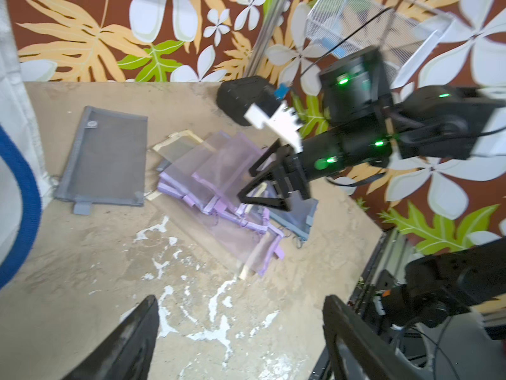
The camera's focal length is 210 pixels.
does the grey pouch at pixel column 106, row 155 sit further than 20 cm away from the lens
(Y/N)
Y
What's the range from the camera to the spot at pixel column 439, row 249?
64.0 cm
From where this photo was taken, how far away is the spot at pixel column 206, row 128?
57.0 cm
How far does the spot at pixel column 157, row 190 lie from the point of view of this shot?
38.8 cm
Which object lies further away from the lens, the spot at pixel column 40, row 214 or the spot at pixel column 297, row 340?
the spot at pixel column 297, row 340
Can you tell how far the spot at pixel column 342, row 72 is from the camera?
24.1 cm
Find the depth of the spot at pixel column 132, row 91.
52.7 cm
